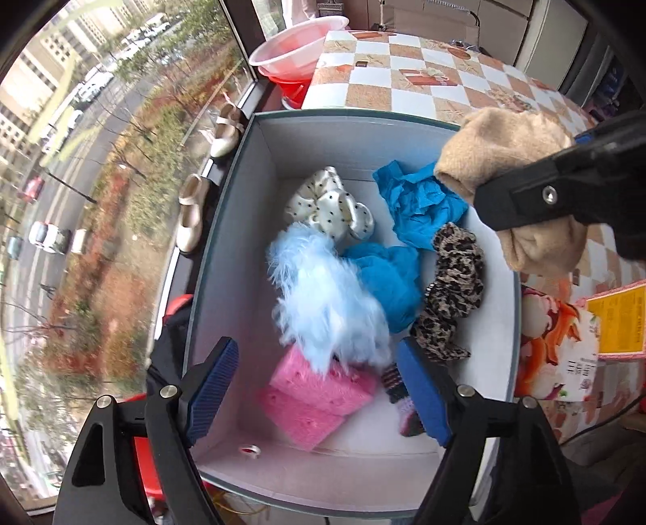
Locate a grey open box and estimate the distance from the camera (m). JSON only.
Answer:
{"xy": [226, 225], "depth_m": 0.164}

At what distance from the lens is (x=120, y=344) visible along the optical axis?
1397 mm

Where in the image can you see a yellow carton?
[617,318]

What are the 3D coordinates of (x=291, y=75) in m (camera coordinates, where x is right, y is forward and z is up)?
(-0.087, 0.641, 0.683)

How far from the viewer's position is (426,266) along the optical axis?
22.3cm

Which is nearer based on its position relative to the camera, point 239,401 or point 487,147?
point 487,147

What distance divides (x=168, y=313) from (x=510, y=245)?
0.637 metres

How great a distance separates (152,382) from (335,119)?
551mm

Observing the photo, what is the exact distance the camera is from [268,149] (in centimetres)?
21.8

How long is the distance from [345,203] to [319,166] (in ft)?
0.263

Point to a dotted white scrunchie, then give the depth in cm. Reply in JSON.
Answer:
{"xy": [330, 206], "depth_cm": 19.3}

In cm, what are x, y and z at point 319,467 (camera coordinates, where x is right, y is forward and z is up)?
(0.2, 15.6, -15.4)

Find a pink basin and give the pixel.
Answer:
(298,44)

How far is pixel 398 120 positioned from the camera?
166 millimetres

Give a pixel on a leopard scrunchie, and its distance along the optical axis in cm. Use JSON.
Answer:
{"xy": [452, 291], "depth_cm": 15.8}

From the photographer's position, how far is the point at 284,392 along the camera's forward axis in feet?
0.603

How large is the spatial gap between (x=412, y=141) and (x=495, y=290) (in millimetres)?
142

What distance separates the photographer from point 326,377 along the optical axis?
0.159 m

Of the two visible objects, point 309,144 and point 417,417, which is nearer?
point 417,417

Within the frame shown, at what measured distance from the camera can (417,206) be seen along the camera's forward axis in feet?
0.638

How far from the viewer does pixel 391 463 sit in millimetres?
163
